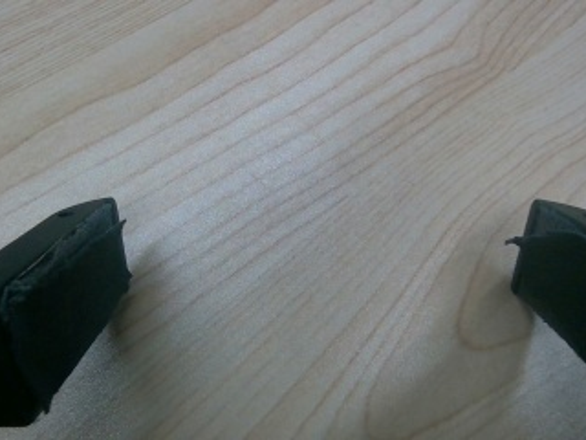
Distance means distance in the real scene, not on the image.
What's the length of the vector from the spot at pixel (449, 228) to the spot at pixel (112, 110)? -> 100 mm
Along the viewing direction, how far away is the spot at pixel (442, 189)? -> 109 mm
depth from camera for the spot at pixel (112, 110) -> 114 mm
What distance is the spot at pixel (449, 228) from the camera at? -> 105 mm
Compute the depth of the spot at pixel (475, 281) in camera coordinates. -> 100 mm
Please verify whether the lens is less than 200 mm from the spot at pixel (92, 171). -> Yes
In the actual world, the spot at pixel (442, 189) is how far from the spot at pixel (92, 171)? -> 95 mm
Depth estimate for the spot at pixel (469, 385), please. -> 91 mm
